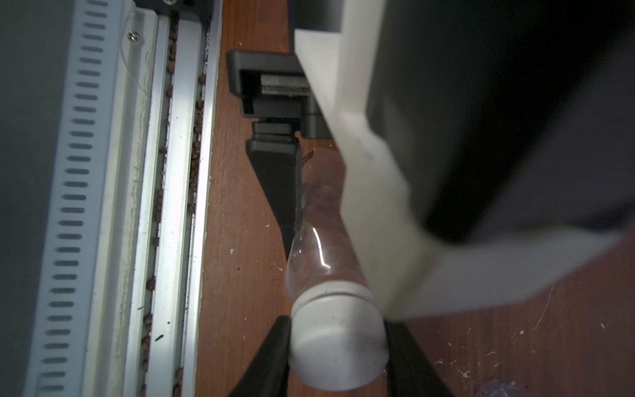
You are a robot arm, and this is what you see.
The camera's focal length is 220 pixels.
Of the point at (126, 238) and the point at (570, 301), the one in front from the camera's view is the point at (126, 238).
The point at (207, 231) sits 22.3 centimetres from the camera.
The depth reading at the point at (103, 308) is 20.0 centimetres.
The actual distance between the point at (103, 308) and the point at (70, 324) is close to 2.5 centimetres.
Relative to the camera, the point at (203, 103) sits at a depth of 23.5 centimetres.
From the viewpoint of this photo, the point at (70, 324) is 19.4 centimetres away.
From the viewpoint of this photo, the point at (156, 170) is 22.1 centimetres away.
